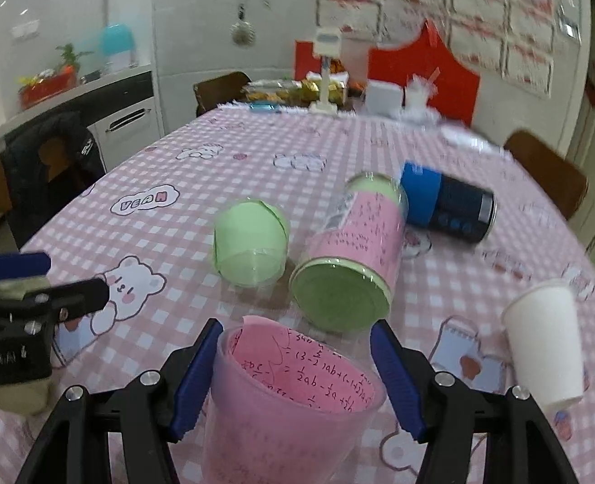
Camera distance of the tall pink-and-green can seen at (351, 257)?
6.2 inches or so.
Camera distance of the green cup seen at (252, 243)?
It's about 7.6 inches away.
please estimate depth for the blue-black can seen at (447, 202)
About 10.0 inches from the camera.
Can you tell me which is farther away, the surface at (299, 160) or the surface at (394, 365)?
The surface at (299, 160), by depth.
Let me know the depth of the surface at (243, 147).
18.1 inches from the camera.
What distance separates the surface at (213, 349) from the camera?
It's about 3.8 inches away.
